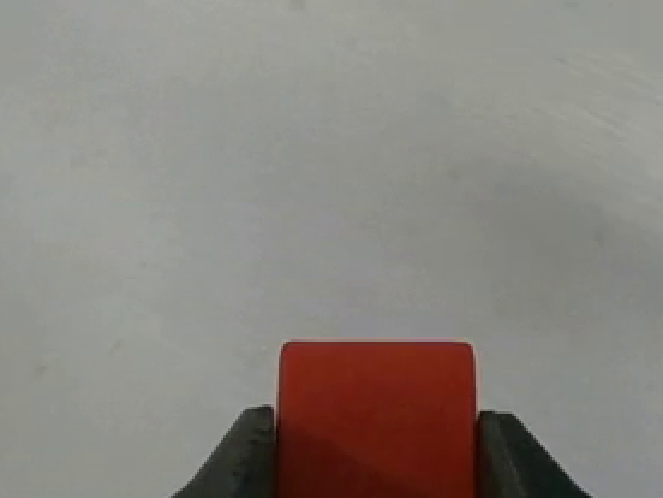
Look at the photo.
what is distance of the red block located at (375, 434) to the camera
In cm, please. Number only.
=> 14
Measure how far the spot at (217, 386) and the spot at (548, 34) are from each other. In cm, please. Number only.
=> 14
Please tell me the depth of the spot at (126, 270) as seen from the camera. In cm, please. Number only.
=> 29
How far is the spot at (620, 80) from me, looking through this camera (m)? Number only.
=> 0.25
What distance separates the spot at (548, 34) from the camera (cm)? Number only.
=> 26
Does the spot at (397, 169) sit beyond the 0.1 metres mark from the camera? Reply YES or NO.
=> YES
